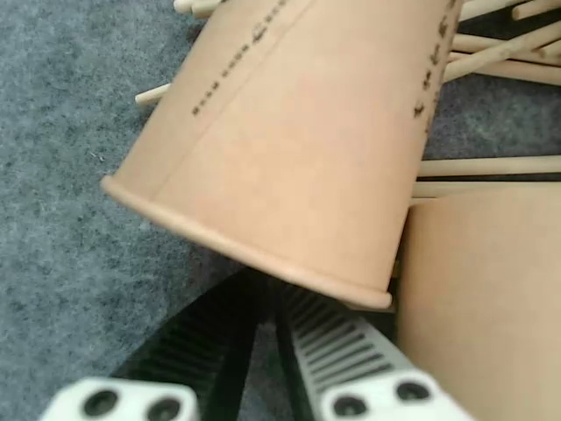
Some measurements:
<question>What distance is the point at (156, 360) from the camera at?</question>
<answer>8.2 cm</answer>
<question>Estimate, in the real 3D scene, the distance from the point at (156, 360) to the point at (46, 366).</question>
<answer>8.7 cm</answer>
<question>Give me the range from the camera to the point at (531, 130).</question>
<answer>13.4 cm</answer>
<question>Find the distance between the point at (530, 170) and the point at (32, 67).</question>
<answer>18.7 cm</answer>
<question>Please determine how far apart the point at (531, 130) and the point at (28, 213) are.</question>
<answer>18.3 cm</answer>
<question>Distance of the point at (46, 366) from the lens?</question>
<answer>14.2 cm</answer>
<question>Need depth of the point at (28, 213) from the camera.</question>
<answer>15.0 cm</answer>
